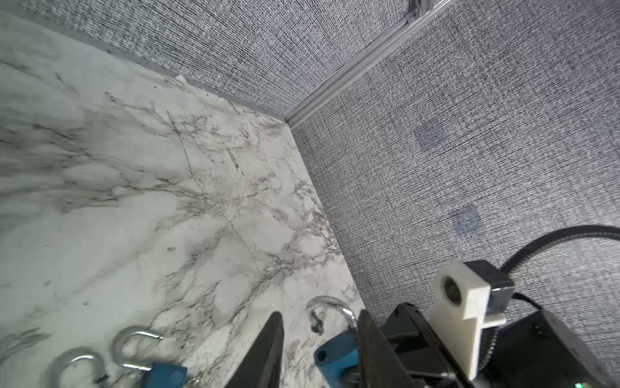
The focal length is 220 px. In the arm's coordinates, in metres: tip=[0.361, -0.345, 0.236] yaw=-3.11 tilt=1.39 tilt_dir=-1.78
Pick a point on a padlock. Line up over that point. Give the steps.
Padlock: pixel (164, 375)
Spot straight below the gripper: (111, 386)
Gap right in the image ≈ 0.034 m
Gap up in the image ≈ 0.010 m
Image right, in the arm's axes = (cos(yaw), sin(yaw)) = (cos(-3.11), sin(-3.11)) = (-1.000, -0.032)
Image up, in the arm's axes = (-sin(yaw), cos(yaw)) = (0.032, -1.000)
Move = gap right × image right + gap up × image up = 0.034 × (-1.000, -0.032) + 0.010 × (0.032, -1.000) = (-0.034, -0.011) m
New position = tip + move = (0.361, -0.345) + (-0.034, -0.011) = (0.327, -0.356) m
Distance to move = √((-0.034)² + (-0.011)²) = 0.036 m
Lined up to begin with (within 0.02 m)? 0.036 ≥ 0.02, so no
